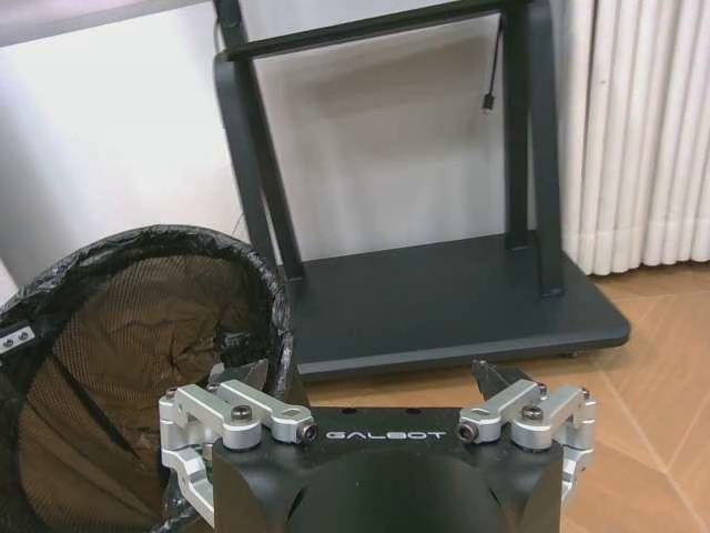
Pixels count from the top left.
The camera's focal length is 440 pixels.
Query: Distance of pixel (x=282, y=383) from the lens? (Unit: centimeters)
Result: ~27.5 centimeters
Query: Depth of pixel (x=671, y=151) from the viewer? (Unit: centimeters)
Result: ~82.2 centimeters
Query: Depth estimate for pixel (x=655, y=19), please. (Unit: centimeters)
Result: ~72.9 centimeters
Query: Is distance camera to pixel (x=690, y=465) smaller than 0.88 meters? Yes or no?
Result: Yes
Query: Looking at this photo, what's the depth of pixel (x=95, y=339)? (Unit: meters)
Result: ~0.380 meters
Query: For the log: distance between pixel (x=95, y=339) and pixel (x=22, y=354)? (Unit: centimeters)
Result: ~5.3 centimeters
